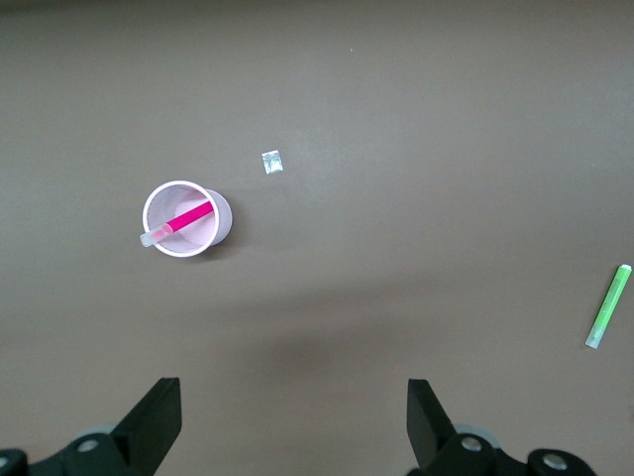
**Question:** How far is pixel x=518, y=107 from me, looking through this camera?
**Answer:** About 540 millimeters.

**Question:** How far is pixel x=421, y=139 from me, looking through this camera?
**Answer:** About 540 millimeters.

**Question:** How far is pixel x=10, y=161 from me, looking through this camera?
**Answer:** About 530 millimeters.

